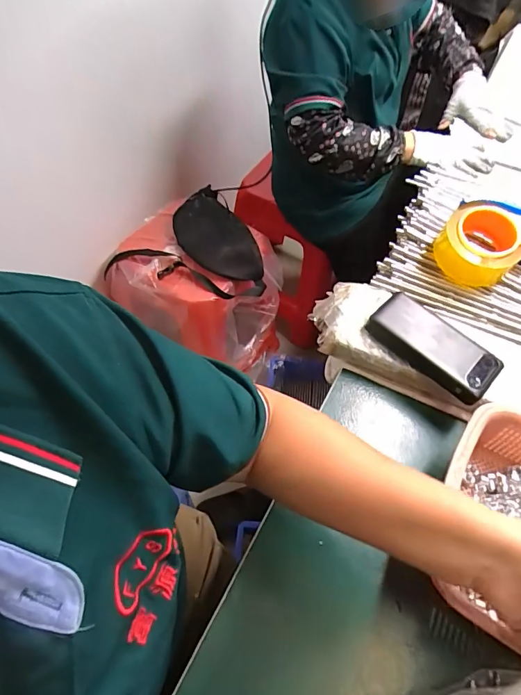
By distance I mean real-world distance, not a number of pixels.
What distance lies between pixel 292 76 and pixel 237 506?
3.076 ft

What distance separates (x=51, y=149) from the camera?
639 mm

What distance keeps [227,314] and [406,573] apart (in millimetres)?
676

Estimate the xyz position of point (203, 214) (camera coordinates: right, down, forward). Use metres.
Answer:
(-0.130, -0.302, 0.957)

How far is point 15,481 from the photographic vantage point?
0.167 m

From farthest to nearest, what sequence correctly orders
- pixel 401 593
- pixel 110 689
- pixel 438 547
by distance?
1. pixel 401 593
2. pixel 438 547
3. pixel 110 689

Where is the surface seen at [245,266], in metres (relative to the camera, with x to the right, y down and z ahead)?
(-0.033, -0.177, 0.922)

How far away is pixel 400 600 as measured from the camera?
407 millimetres

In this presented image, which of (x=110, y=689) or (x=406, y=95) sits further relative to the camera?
(x=406, y=95)

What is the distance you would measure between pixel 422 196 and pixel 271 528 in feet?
1.755

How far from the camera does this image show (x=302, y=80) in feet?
2.362

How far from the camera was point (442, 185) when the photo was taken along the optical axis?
2.268 ft

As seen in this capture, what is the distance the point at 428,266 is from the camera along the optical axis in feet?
1.911

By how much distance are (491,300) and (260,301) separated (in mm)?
612

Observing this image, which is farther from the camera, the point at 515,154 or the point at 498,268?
the point at 515,154

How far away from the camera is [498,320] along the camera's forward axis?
1.818 ft

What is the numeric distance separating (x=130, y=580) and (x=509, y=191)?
87.6 cm

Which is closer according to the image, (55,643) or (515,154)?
(55,643)

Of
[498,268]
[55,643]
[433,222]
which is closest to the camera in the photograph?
[55,643]

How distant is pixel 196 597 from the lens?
1.565 feet

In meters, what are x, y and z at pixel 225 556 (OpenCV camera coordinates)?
(-0.044, 0.262, 0.528)

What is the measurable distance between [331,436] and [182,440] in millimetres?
144

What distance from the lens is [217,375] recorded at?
1.049 feet
